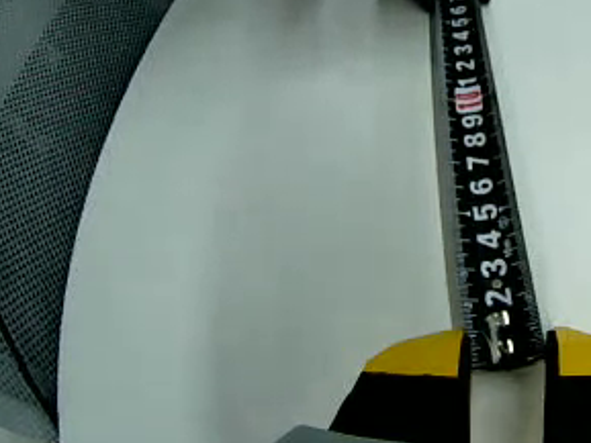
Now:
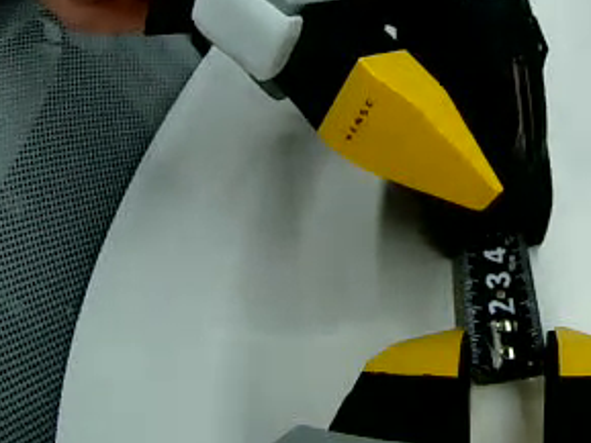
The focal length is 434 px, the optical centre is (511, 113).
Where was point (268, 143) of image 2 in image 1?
out of view
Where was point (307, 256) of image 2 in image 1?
[325, 29]
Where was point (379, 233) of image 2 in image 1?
[379, 11]
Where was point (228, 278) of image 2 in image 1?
[259, 54]
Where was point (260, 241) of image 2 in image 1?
[286, 28]
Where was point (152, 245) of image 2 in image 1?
[189, 53]
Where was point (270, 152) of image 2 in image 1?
out of view
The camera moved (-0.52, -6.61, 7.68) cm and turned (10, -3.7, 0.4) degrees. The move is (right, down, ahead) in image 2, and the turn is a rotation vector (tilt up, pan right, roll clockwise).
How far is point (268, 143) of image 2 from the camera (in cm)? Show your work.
Same point in image 1: out of view, so can't triangulate
Depth: about 21.6 cm
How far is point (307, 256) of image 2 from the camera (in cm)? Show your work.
Same point in image 1: (325, 29)
Lens distortion: too large to triangulate
Depth: about 16.0 cm
